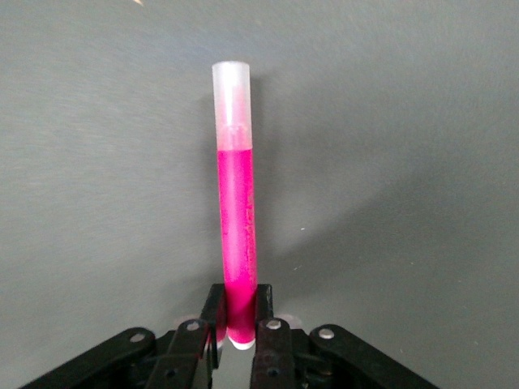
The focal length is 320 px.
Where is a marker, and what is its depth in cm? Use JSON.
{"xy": [231, 79], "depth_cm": 12.5}
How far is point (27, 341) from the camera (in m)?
0.17
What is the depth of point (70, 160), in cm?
15.7
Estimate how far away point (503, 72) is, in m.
0.16
